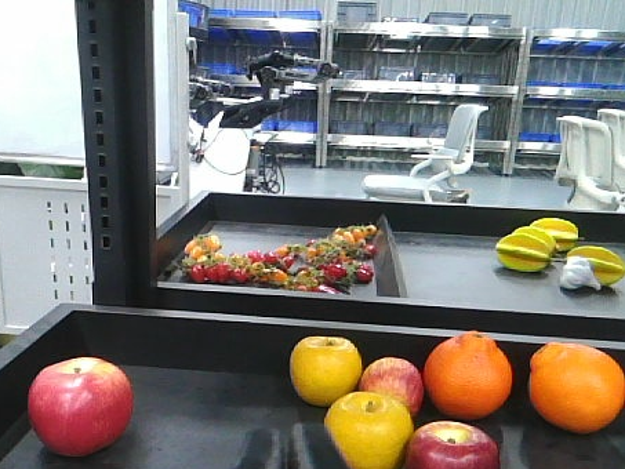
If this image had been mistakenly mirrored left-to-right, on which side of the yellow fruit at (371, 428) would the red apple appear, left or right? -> right
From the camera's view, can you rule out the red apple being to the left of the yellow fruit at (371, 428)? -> no
